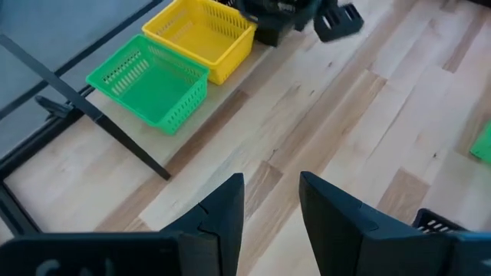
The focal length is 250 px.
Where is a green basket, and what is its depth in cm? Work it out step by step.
Location: (149, 77)
Edge pixels: (116, 54), (195, 108)
Span in the image = √((195 - 116)² + (108 - 54)²) = 96 px
Actual span ≈ 15.5 cm
Depth = focal length × actual span / span in the image = 250 × 15.5 / 96 = 40.4 cm
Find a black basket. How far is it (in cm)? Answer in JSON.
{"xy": [430, 222], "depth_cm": 29.5}
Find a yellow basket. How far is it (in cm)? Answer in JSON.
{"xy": [200, 27], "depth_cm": 46.0}
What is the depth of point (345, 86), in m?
0.449
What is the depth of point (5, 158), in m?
0.410
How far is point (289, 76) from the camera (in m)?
0.468
